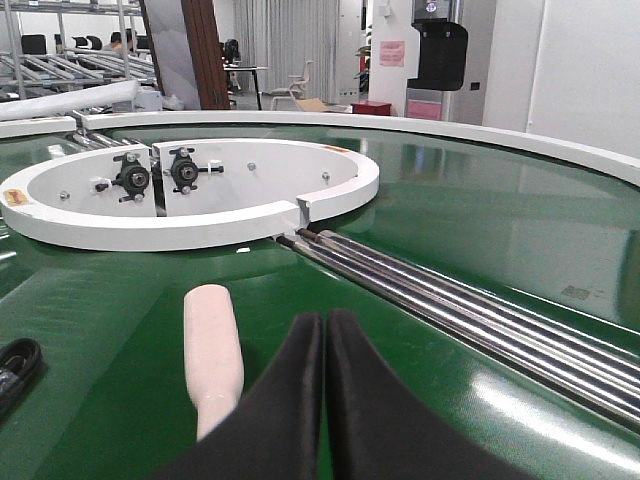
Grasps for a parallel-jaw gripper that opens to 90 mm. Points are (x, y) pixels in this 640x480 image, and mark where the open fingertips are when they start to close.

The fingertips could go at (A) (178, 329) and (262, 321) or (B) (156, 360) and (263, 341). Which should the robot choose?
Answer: B

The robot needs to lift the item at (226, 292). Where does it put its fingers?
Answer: [[170, 381], [255, 368]]

